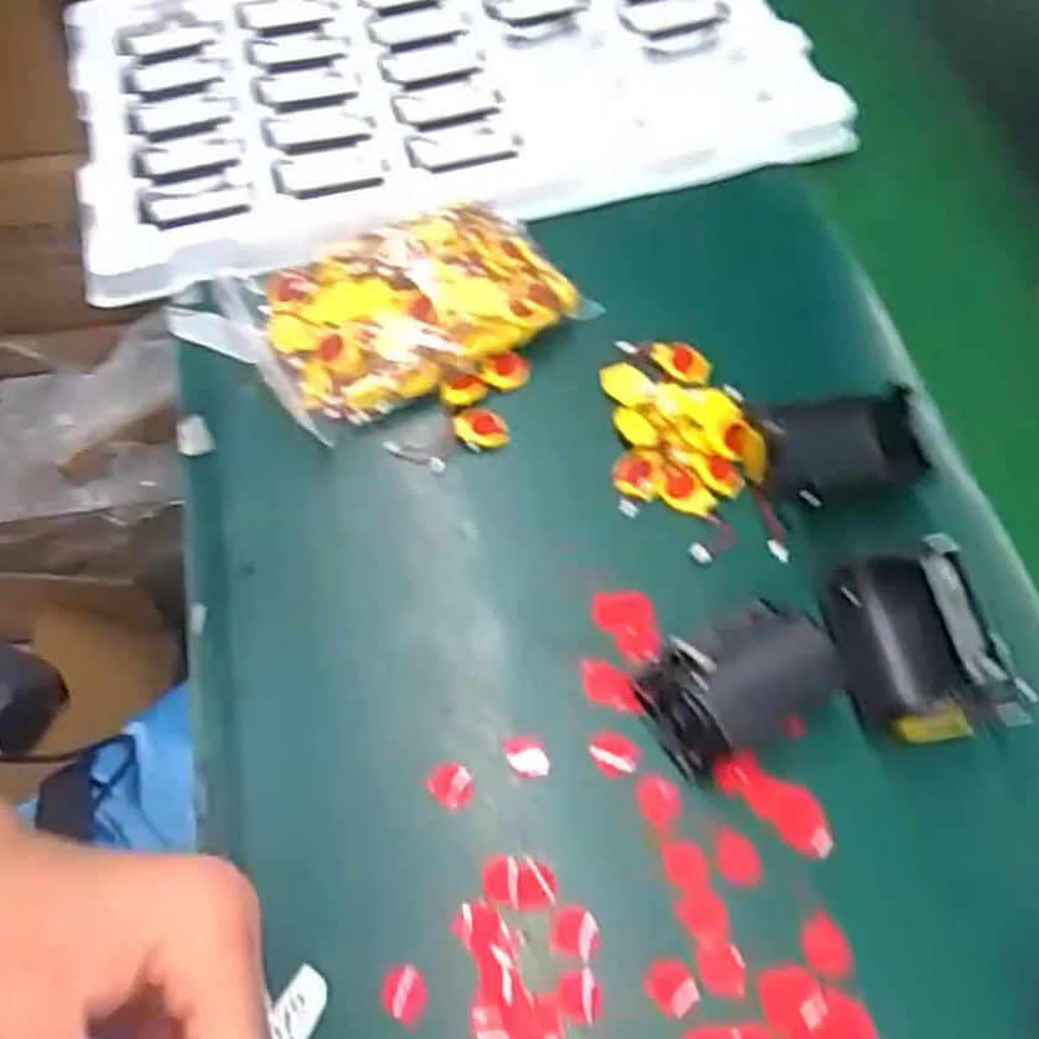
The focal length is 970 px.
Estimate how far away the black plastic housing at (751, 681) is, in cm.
38.4
